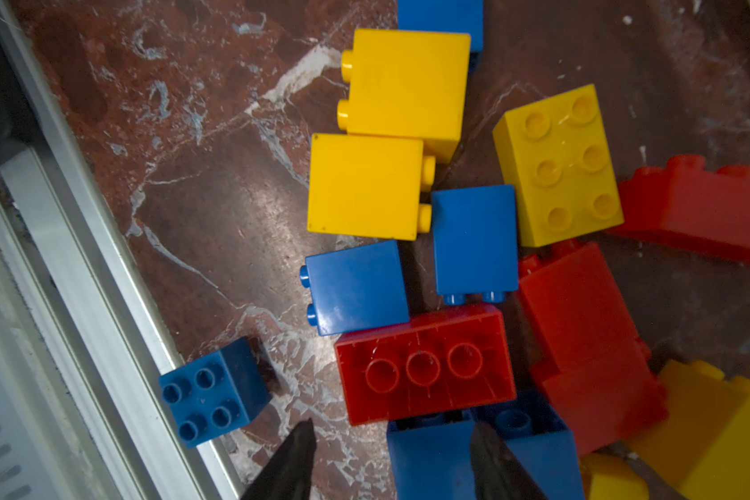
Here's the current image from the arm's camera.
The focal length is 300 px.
Prompt: Which way, right or left, should the view swing so the shot moves off the yellow lego at (549,135) and onto the small yellow brick at (370,174)?
Response: Left

Prompt: Rotating the picture 90 degrees counterclockwise, which would sit farther right, the blue lego at (216,393) or the small yellow brick at (370,174)?
Response: The blue lego

Prompt: In a NumPy image array indexed as img[row, col] with row 0 at the top, is the row index of the blue lego at (216,393) smaller than that of the yellow lego at (549,135)?
Response: No

Prompt: To centre the yellow lego at (549,135) in a zoomed-in view, which direction should the image itself be dragged, right or left?
Response: Left

Prompt: After a horizontal mirror of the image, is the small yellow brick at (370,174) found to the right or left of the blue lego at (216,393)?
Response: Left

